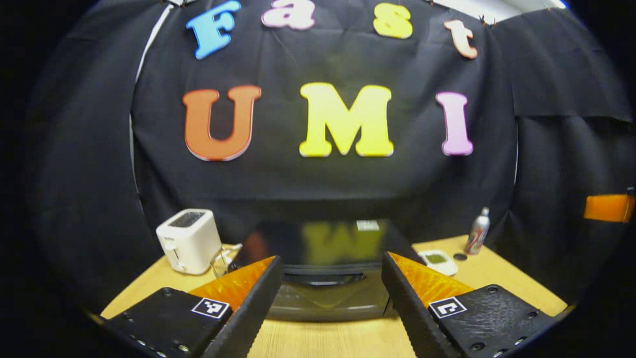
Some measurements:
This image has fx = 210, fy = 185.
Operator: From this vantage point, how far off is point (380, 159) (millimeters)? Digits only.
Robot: 671
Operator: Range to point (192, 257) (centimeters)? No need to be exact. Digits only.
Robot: 42
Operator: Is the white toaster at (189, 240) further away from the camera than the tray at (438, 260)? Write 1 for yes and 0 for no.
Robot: 0
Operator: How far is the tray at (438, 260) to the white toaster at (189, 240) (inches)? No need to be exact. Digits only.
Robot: 26
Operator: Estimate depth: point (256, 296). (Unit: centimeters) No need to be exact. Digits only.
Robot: 9
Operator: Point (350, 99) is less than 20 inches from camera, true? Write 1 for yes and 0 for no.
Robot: 0
